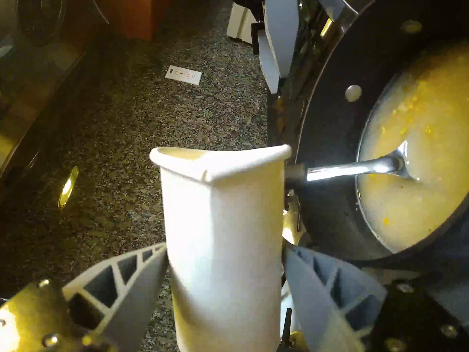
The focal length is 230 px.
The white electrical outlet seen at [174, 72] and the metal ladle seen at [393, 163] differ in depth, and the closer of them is the metal ladle.
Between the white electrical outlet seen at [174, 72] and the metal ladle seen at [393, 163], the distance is 76.5 centimetres.
